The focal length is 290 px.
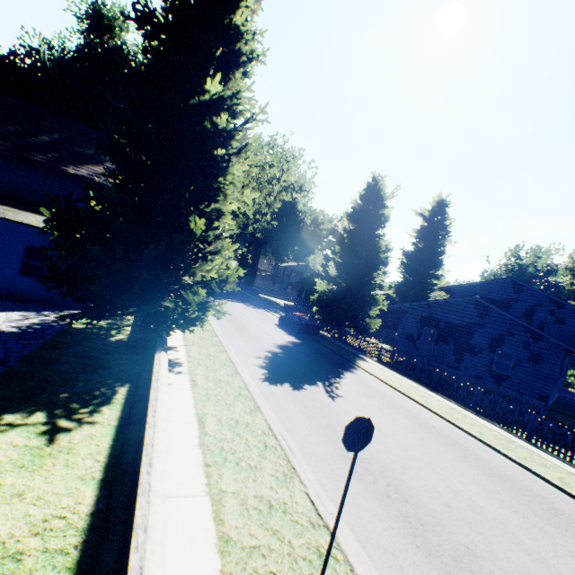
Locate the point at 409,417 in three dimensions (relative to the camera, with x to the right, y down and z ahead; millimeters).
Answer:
(4939, 5267, 11664)

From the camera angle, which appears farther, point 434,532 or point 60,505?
point 434,532

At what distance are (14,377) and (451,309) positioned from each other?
2459 centimetres

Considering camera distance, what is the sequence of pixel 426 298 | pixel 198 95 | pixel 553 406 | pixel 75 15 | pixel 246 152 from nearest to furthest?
1. pixel 198 95
2. pixel 246 152
3. pixel 553 406
4. pixel 75 15
5. pixel 426 298

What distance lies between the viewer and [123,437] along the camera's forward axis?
5.91m

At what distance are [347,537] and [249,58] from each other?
15215mm

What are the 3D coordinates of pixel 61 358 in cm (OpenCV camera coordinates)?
(-678, 212, 862)

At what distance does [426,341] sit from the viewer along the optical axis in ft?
96.4

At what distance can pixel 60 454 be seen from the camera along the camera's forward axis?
5.04m

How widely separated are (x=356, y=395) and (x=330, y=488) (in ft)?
22.3

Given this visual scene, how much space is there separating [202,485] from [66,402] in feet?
12.8

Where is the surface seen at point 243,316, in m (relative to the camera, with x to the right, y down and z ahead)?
(-4.02, 2.64, 26.02)

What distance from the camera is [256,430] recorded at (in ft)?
24.1

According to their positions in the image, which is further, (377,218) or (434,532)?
(377,218)

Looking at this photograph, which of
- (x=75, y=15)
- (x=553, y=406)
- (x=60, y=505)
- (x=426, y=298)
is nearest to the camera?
(x=60, y=505)

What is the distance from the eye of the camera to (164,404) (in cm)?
603

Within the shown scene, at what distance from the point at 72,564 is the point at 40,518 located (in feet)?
2.89

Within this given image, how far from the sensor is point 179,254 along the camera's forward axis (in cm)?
991

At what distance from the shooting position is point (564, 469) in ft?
34.0

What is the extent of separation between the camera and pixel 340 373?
15.6 metres

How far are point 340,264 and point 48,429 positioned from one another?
23036 millimetres

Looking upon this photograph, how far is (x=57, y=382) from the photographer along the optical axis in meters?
7.26

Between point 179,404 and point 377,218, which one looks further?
point 377,218
